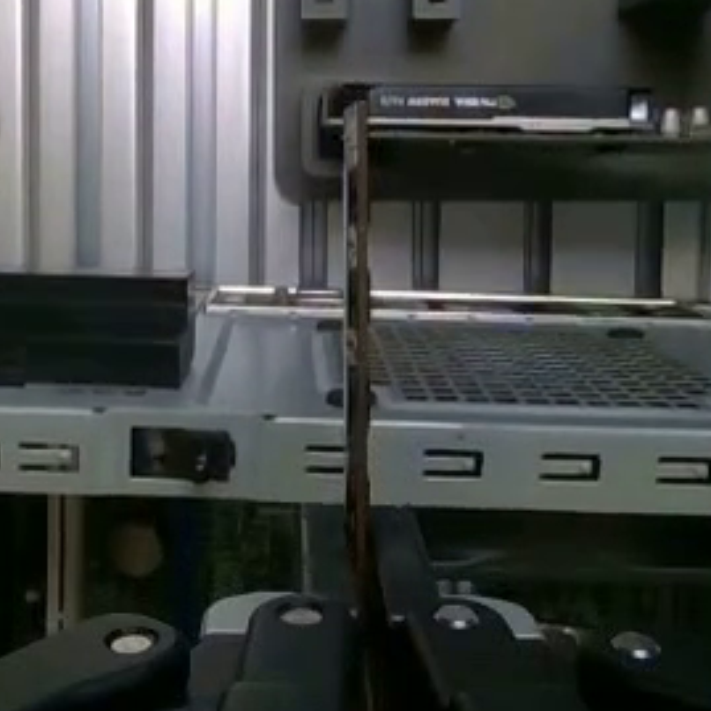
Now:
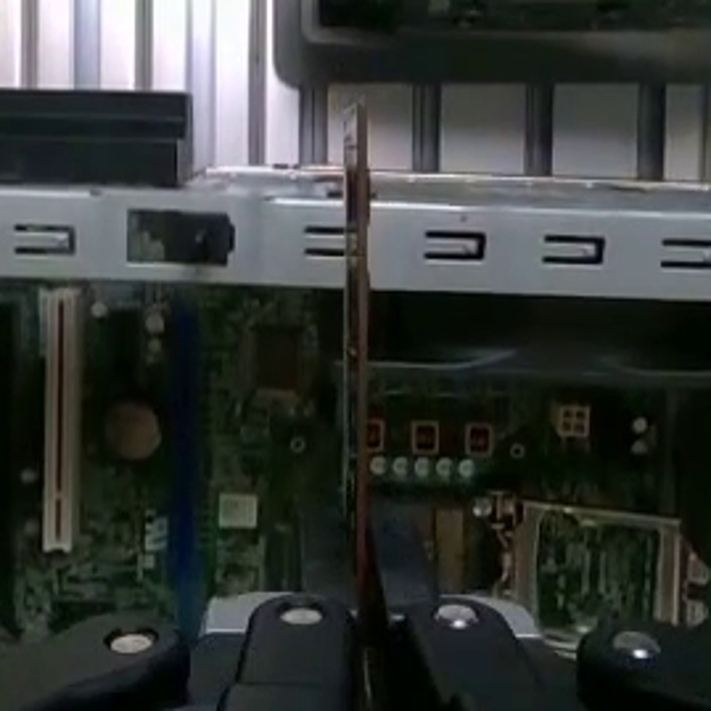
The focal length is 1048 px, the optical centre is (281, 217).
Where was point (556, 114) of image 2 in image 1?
[554, 231]
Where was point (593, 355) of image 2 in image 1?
[589, 553]
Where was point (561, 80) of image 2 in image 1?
[560, 198]
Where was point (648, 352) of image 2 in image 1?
[644, 548]
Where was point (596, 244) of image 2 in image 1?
[592, 461]
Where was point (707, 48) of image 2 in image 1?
[705, 170]
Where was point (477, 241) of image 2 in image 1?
[474, 459]
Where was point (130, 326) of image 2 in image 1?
hidden
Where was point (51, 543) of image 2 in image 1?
hidden
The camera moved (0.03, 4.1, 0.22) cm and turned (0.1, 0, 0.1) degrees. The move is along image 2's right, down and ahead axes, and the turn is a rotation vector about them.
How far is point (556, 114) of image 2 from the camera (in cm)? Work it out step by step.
Match in image 1: (554, 231)
Lens distortion: small
Corrected for the turn = (554, 231) rotated by (-0.1, 0, -0.1) degrees = (554, 232)
Shift in y = 232 - 114 = 118 px
Pixels from centre = 232 - 217 = 15 px
Depth = (focal length × move down - pixels from centre × move ahead) / shift = (1048 × 4.1 - 15 × 0.22) / 118 = (4296.8 - 3.3) / 118 = 4293.5 / 118 = 36.4 cm
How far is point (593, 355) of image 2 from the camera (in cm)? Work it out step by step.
Match in image 1: (589, 553)
Lens distortion: small
Corrected for the turn = (589, 553) rotated by (-0.1, 0, -0.1) degrees = (590, 554)
Shift in y = 554 - 355 = 199 px
Pixels from centre = 554 - 217 = 337 px
Depth = (focal length × move down - pixels from centre × move ahead) / shift = (1048 × 4.1 - 337 × 0.22) / 199 = (4296.8 - 74.14) / 199 = 4222.66 / 199 = 21.2 cm
